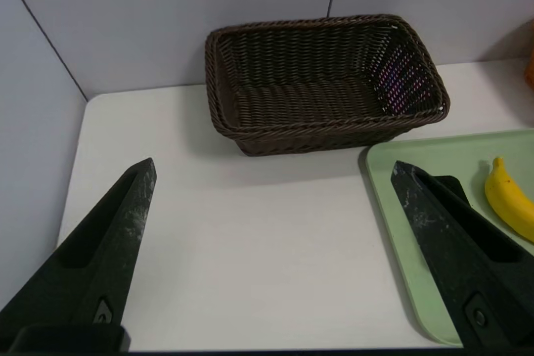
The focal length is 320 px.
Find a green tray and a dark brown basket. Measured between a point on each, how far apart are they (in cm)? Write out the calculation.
Green tray: pixel (458, 156), depth ≈ 46.5 cm
Dark brown basket: pixel (324, 83), depth ≈ 53.7 cm
Offset in the image plane ≈ 22.3 cm
Depth offset = 53.7 - 46.5 = 7.2 cm
Distance = √(offset in the image plane² + depth offset²) = √(22.3² + 7.2²) = 23.4 cm
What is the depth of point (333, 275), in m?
0.38
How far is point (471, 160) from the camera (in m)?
0.46
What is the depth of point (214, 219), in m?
0.42
